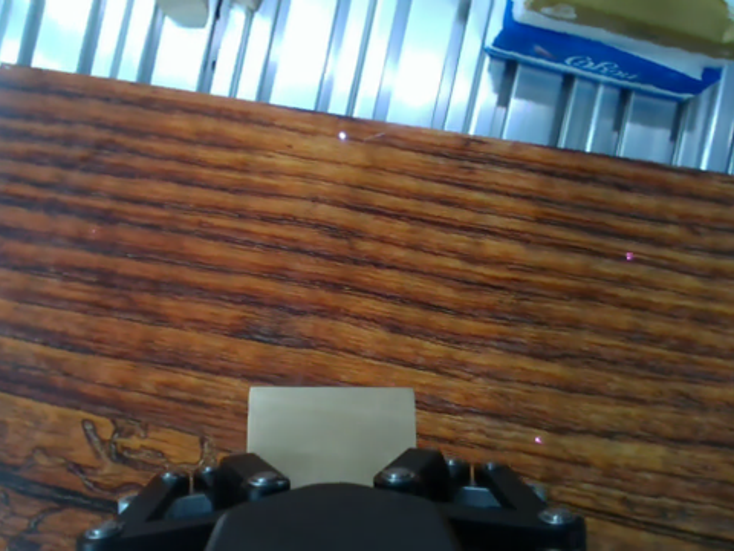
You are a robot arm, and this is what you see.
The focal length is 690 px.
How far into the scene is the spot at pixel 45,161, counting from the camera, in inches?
18

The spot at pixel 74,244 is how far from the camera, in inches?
18

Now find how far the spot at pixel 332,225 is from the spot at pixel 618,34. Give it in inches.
8

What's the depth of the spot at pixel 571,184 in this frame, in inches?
19

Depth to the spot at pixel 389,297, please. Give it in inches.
18

